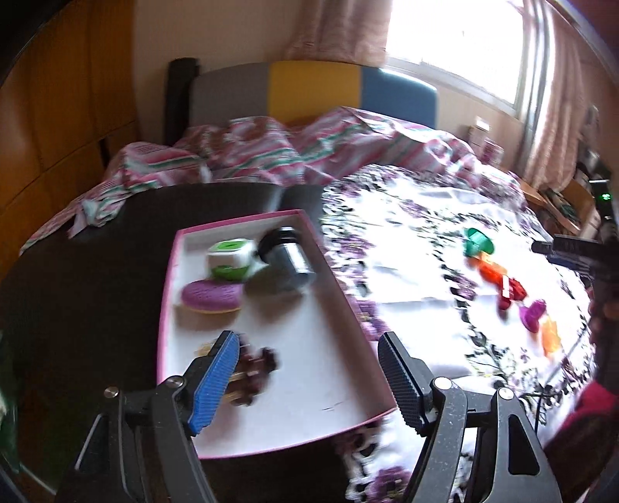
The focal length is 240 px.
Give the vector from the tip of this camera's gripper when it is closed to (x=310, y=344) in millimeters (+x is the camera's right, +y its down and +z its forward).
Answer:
(3, 40, 100)

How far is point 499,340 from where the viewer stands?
237mm

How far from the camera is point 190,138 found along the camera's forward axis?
82.3 centimetres

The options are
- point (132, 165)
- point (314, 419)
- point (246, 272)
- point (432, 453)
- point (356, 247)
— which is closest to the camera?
point (432, 453)

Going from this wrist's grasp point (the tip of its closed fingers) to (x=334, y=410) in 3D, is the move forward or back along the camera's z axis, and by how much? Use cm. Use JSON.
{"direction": "forward", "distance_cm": 5.1}

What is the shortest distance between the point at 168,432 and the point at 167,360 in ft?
0.569

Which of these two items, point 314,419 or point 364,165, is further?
point 364,165

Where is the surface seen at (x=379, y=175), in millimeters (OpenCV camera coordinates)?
(173, -228, 522)

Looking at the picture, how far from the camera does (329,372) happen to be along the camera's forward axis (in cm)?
20.9

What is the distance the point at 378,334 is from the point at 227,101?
3.463 feet

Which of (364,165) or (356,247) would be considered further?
(364,165)

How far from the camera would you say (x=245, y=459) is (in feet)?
0.503

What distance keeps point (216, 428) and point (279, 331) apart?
119 mm

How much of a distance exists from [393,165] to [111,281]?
0.730 meters

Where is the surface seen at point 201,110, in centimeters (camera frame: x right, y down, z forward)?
(-47.3, -71.4, 81.0)

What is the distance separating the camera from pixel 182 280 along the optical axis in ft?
0.931

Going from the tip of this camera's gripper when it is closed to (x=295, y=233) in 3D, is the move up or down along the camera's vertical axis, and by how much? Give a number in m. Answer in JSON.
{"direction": "up", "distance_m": 0.079}

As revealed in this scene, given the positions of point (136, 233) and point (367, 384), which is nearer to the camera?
point (367, 384)

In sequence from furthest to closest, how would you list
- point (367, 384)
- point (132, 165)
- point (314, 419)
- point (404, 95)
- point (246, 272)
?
1. point (404, 95)
2. point (132, 165)
3. point (246, 272)
4. point (367, 384)
5. point (314, 419)

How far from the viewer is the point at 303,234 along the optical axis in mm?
348

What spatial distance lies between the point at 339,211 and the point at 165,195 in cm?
41.1

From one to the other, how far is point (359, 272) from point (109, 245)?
0.465 m

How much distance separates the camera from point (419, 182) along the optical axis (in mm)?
564

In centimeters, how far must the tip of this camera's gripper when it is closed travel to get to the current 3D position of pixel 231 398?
8.9

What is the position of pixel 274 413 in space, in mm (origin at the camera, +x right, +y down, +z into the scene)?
(-29, 124, 179)

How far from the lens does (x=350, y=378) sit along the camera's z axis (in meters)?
0.204

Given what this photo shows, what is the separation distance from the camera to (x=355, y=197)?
468mm
